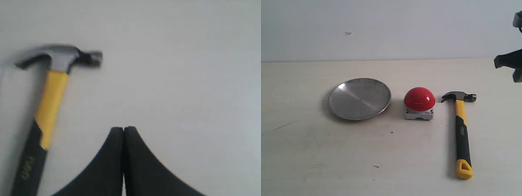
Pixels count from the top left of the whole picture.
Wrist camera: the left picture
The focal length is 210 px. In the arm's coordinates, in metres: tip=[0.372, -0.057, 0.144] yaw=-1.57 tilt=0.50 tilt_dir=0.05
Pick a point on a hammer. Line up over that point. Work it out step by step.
Hammer: pixel (48, 105)
Where the gripper would land: (123, 126)
Error right in the image: about -0.094 m
Error up in the image: about 0.026 m
Image right, in the arm's axes = (cos(yaw), sin(yaw)) = (cos(-1.57), sin(-1.57)) = (0.001, -1.000)
Image up, in the arm's axes = (-sin(yaw), cos(yaw)) = (1.000, 0.001)
Move = error right * image right + error up * image up = -0.094 * (0.001, -1.000) + 0.026 * (1.000, 0.001) = (0.026, 0.094) m
New position = tip + move = (0.372, -0.057) + (0.026, 0.094) = (0.398, 0.037) m
Length of the move = sqrt(0.026^2 + 0.094^2) = 0.098 m
Lined up already (within 0.02 m)? 0.098 >= 0.02, so no
